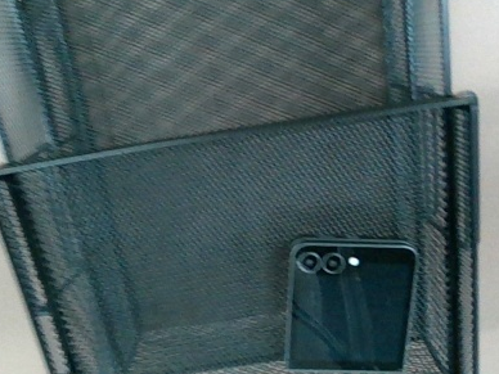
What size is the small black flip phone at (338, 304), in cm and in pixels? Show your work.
Real size ≈ 7.1 cm
Edges: (287, 302), (411, 309)
Size in pixels = √((411 − 287)² + (309 − 302)²) = 124 px
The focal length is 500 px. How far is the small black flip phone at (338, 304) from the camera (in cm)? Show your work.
Distance = focal length × real size / size in pixels = 500 × 7.1 / 124 = 28.6 cm
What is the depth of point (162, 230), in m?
0.415
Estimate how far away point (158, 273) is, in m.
0.425
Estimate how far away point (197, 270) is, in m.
0.427
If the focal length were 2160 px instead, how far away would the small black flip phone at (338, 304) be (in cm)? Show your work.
Distance = focal length × real size / size in pixels = 2160 × 7.1 / 124 = 123.7 cm
